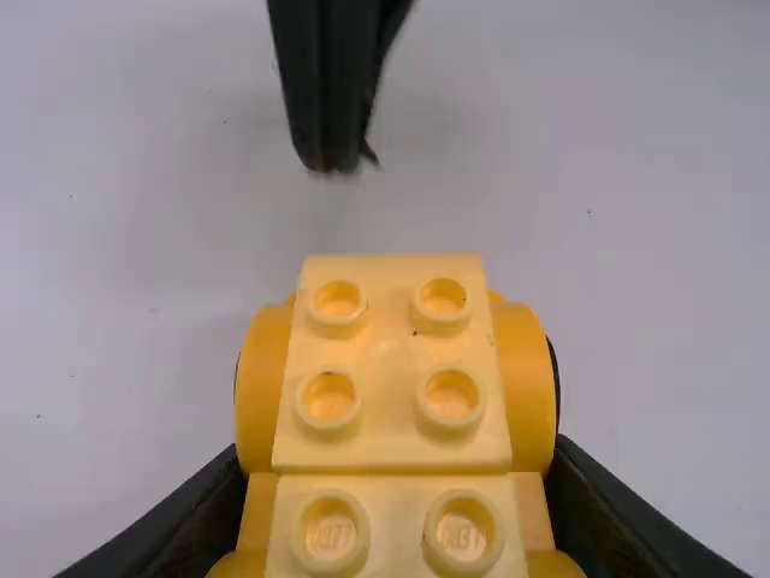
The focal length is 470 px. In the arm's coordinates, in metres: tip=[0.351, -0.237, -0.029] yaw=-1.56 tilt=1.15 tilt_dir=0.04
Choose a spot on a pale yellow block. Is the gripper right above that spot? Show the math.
Pale yellow block: at (375, 336)
Where the gripper would land: (397, 464)
Gap right in the image ≈ -0.002 m
Gap up in the image ≈ 0.010 m
Image right, in the arm's axes = (cos(yaw), sin(yaw)) = (cos(-1.56), sin(-1.56)) = (0.011, -1.000)
Image up, in the arm's axes = (-sin(yaw), cos(yaw)) = (1.000, 0.011)
Move = gap right × image right + gap up × image up = -0.002 × (0.011, -1.000) + 0.010 × (1.000, 0.011) = (0.010, 0.002) m
New position = tip + move = (0.351, -0.237) + (0.010, 0.002) = (0.361, -0.235) m
Distance to move = √(0.010² + 0.002²) = 0.010 m
Lined up (within 0.02 m)? 0.010 < 0.02, so yes
